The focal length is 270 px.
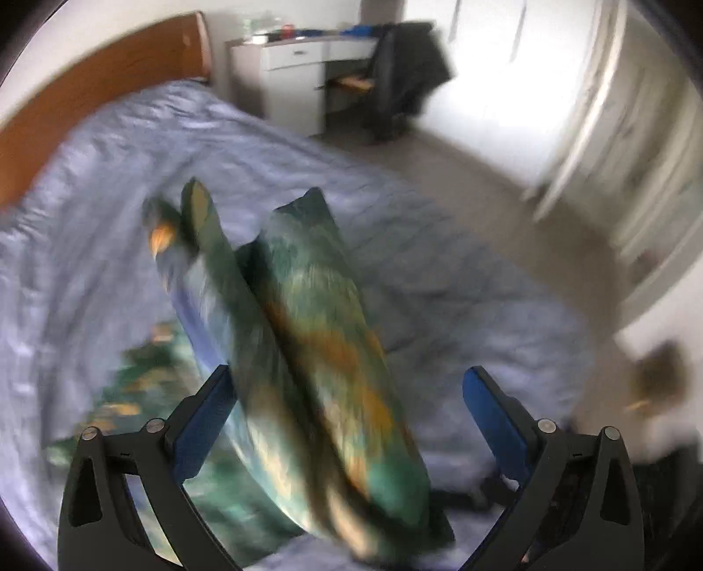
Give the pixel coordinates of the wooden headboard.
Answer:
(101, 84)

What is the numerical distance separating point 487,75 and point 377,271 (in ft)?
5.947

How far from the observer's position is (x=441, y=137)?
5.755 feet

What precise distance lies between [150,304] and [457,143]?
207.2 cm

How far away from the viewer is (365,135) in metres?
1.807

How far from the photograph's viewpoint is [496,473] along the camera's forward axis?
0.760ft

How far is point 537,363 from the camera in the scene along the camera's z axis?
0.332 metres

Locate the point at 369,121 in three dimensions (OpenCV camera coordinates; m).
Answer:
(0.134, -1.120, 1.561)

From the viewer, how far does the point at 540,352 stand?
0.341m

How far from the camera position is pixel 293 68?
1.156 meters

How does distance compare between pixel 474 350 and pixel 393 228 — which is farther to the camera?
pixel 393 228

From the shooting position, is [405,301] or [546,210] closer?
[405,301]

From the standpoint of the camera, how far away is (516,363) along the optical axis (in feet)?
1.100

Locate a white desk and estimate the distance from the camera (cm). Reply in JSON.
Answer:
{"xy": [289, 66], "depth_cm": 113.3}

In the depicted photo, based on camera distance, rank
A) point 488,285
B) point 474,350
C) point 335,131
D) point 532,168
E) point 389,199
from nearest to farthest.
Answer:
point 474,350, point 488,285, point 389,199, point 532,168, point 335,131

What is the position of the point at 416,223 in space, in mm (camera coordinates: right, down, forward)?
(126, -123, 488)

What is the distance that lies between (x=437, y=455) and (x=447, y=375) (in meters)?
0.103

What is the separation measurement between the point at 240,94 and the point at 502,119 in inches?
67.87

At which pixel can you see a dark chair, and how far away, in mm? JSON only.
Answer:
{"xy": [395, 84], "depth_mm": 1326}

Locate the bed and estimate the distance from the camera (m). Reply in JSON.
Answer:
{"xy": [462, 281], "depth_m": 0.424}

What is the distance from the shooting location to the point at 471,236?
1.586 ft
